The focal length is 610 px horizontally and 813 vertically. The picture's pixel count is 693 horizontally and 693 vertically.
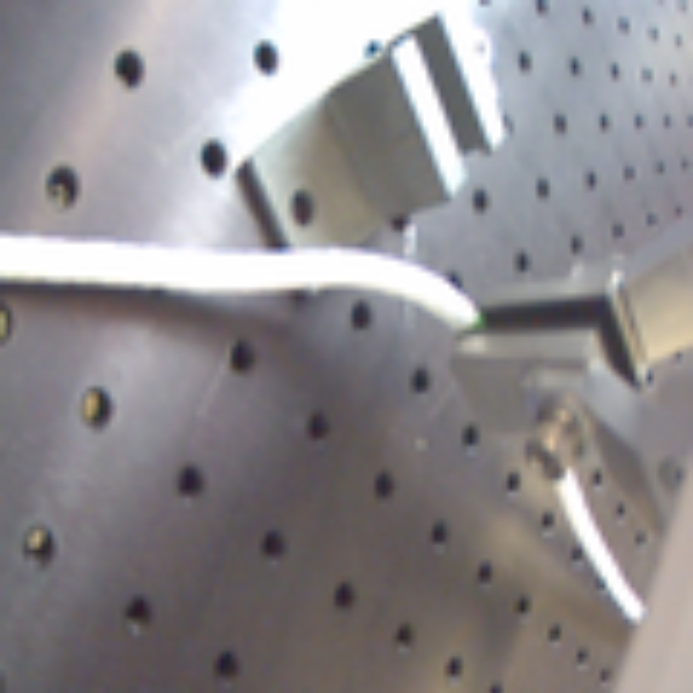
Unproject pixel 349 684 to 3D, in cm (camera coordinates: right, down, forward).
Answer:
(0.1, 6.9, 15.5)

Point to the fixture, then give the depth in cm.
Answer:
(384, 129), 13.9 cm

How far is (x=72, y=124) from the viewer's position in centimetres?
11.3

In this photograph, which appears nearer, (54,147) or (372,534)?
(54,147)

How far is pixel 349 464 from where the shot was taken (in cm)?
15.4

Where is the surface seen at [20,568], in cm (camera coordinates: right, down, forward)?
(-6.6, 3.3, 10.7)

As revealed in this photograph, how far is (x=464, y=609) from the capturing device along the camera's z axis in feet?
0.59

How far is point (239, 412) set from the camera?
0.447ft

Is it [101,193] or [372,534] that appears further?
[372,534]

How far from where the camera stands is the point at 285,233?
14.0cm

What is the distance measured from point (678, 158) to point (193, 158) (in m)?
0.25

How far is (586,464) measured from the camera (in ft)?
0.72

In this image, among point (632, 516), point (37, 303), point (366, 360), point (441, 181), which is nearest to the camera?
point (37, 303)

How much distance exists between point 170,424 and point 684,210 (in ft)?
0.87

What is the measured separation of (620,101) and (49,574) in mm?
246

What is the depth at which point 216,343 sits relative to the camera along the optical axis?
0.13 meters

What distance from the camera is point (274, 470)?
14.1 cm

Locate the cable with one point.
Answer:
[210,268]

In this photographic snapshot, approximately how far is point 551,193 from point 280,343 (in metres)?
0.11
